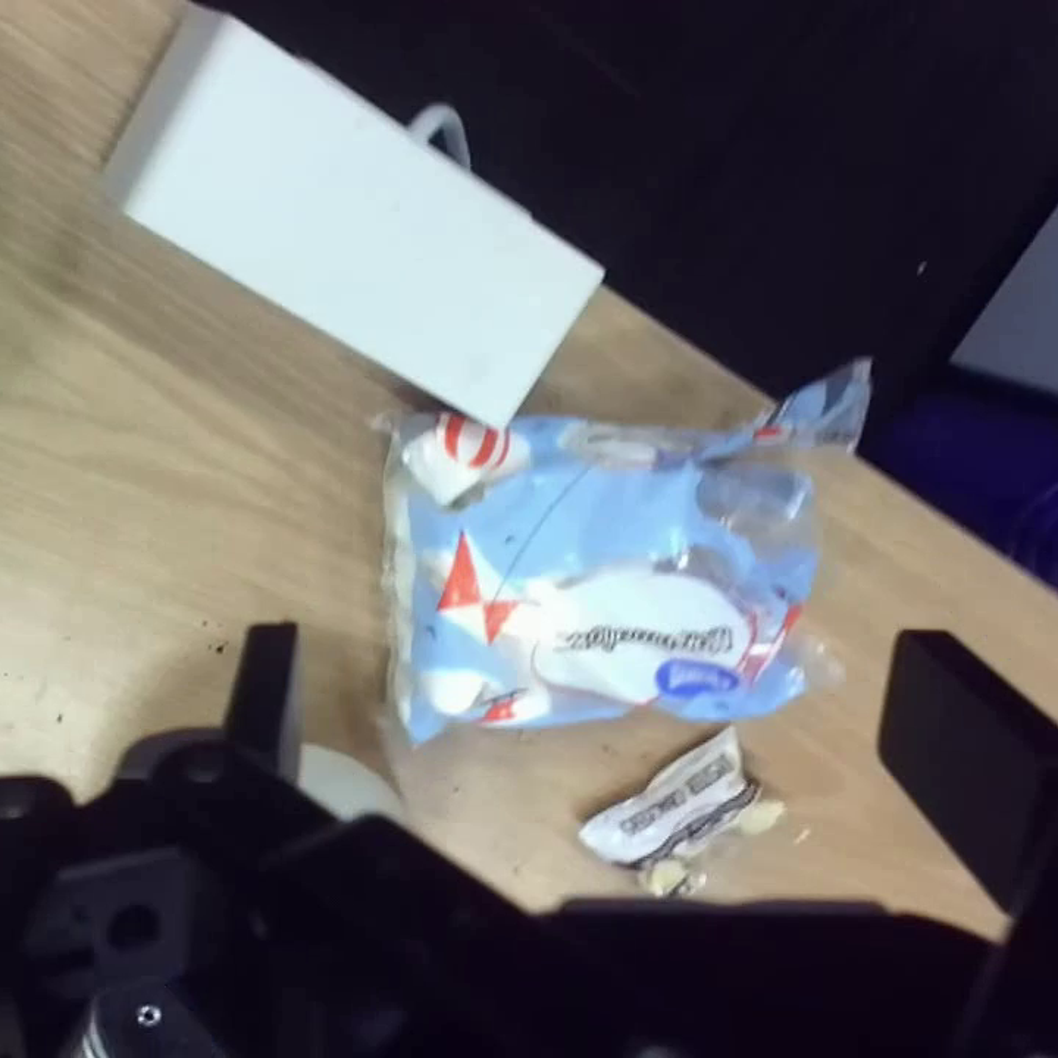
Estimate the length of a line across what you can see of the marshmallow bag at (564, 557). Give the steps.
Real size: about 18.2 cm
Opposite edges: (387, 570), (815, 539)
Size in the image = sqrt((815 - 387)^2 + (570 - 539)^2) = 429 px
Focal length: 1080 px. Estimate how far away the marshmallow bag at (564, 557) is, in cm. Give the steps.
Depth = focal length * real size / size in the image = 1080 * 18.2 / 429 = 45.8 cm
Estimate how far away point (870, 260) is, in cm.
132.8
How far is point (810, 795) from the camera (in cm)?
60.3
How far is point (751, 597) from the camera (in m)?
0.441
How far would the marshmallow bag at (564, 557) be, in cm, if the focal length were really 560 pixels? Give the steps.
Depth = focal length * real size / size in the image = 560 * 18.2 / 429 = 23.8 cm
